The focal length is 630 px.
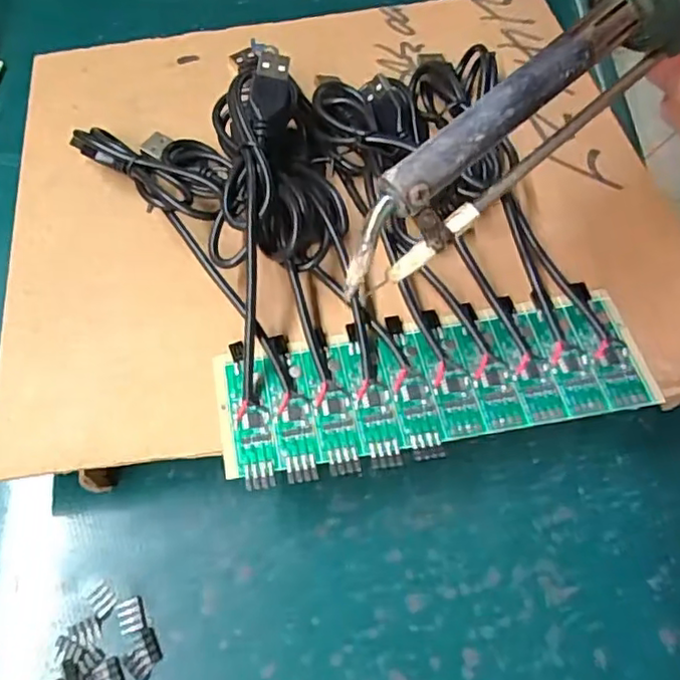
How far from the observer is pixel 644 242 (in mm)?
252

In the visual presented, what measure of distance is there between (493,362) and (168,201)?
0.126m

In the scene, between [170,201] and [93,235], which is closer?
[170,201]

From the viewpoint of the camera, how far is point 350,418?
21.6cm

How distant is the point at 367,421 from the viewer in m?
0.216

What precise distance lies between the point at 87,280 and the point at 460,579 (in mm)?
168

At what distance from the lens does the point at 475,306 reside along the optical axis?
234 mm

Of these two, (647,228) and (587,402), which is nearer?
(587,402)

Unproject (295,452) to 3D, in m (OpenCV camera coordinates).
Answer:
(-0.016, 0.034, 0.210)

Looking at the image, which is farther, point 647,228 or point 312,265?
point 647,228

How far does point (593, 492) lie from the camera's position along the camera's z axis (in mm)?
247

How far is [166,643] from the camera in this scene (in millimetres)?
221

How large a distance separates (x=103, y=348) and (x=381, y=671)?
0.137m

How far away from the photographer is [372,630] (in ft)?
0.742

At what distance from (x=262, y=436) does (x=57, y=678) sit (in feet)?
0.328

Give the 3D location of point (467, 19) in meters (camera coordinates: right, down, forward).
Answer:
(0.064, -0.161, 0.301)

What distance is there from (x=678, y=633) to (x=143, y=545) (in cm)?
17.4

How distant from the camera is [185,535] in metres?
0.232

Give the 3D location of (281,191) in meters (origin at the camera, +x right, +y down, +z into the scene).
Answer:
(-0.021, -0.053, 0.216)

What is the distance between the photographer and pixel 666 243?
252mm

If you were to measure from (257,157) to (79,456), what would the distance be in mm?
117
